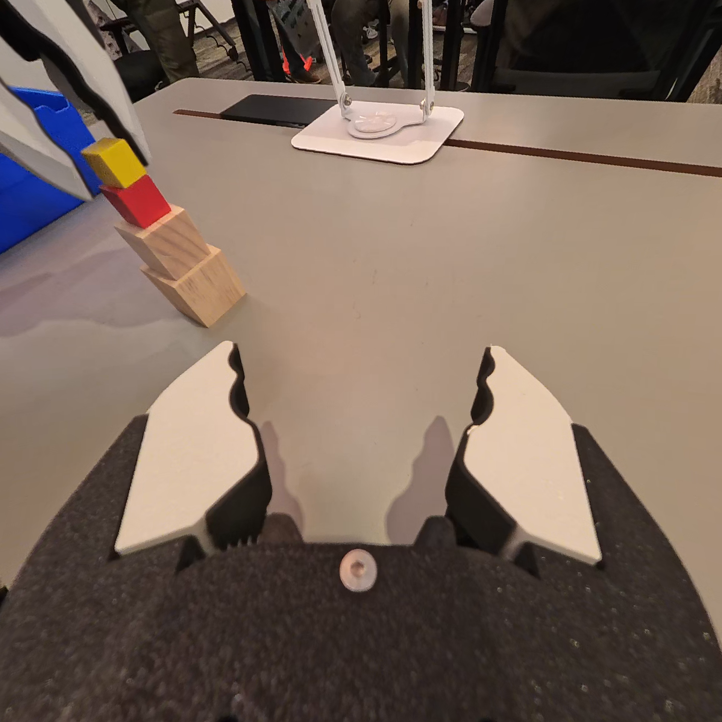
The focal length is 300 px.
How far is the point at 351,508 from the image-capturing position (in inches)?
7.20

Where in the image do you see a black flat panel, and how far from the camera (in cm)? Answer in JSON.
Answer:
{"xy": [273, 113], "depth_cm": 54.3}

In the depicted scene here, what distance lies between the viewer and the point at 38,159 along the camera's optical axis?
16.3 cm

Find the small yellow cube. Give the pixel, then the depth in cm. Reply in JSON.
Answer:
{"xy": [114, 162], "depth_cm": 18.6}

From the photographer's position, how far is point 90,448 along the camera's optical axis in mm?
226

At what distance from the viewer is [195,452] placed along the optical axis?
73 millimetres

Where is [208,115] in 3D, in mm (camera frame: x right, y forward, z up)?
(-292, 580, 470)

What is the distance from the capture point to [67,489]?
0.211 meters

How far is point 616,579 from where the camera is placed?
2.06 inches

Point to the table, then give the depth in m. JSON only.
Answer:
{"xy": [430, 254], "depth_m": 0.296}

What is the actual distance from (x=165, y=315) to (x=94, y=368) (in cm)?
7.3

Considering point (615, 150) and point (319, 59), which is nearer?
point (615, 150)

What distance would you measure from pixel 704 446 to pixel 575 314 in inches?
4.35

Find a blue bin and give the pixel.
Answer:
(35, 183)

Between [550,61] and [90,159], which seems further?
[550,61]

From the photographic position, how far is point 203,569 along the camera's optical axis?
0.049 metres

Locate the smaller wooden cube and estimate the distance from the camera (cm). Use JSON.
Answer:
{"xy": [168, 242], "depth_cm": 22.2}

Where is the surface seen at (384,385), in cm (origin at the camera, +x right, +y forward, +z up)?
(1.7, 22.5, -1.8)

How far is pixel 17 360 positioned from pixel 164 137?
47.7 cm

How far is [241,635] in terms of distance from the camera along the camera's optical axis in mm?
42

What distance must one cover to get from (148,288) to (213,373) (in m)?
0.292

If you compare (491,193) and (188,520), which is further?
(491,193)

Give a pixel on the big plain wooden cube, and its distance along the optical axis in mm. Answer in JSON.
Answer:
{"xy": [207, 287], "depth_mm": 259}
